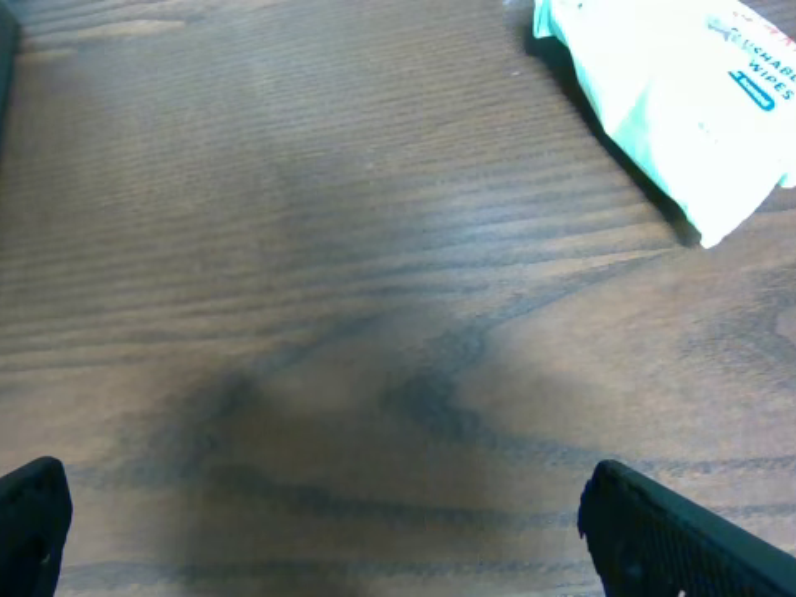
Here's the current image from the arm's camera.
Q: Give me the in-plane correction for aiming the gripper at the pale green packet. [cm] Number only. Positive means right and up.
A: (14, 5)
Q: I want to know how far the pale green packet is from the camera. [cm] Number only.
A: 18
